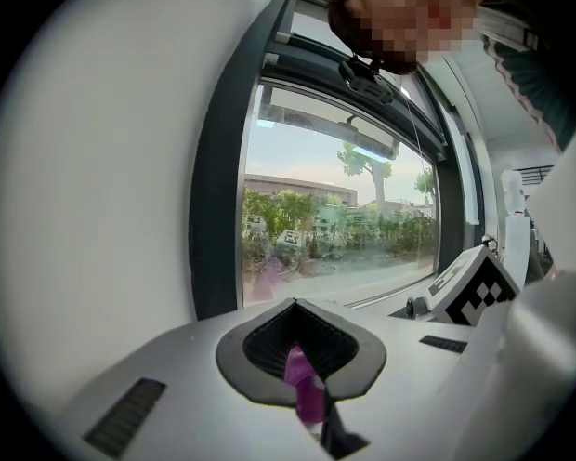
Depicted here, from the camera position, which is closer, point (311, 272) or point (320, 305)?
point (320, 305)

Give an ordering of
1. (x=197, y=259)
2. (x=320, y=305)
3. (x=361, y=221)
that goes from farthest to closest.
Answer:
1. (x=361, y=221)
2. (x=197, y=259)
3. (x=320, y=305)

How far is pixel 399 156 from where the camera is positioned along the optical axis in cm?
40.2

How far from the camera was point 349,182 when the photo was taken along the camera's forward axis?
0.341 m

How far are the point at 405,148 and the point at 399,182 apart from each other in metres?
0.174

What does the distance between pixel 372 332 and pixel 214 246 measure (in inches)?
5.06

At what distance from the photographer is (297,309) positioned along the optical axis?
9.4 centimetres

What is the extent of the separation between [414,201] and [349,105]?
429mm

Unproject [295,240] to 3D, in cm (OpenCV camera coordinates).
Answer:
(1.7, 2.1, 30.5)

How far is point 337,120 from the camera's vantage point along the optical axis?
31.8 centimetres

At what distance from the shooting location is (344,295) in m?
0.340

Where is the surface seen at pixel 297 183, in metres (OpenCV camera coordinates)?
(0.021, -0.104, 0.303)

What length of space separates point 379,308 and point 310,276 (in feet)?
0.691

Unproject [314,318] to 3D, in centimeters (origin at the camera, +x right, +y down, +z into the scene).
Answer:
(1.6, 5.4, 7.7)

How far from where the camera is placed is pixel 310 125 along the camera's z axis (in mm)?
301

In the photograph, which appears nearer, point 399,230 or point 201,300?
point 201,300

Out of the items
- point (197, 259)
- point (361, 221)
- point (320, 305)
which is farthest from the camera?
point (361, 221)

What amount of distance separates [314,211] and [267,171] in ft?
0.447

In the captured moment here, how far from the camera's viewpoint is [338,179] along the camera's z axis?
331 mm

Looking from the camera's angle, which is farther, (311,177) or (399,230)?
(399,230)

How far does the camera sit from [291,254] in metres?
0.303

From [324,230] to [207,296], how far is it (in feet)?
0.892

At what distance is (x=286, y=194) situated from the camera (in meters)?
0.297
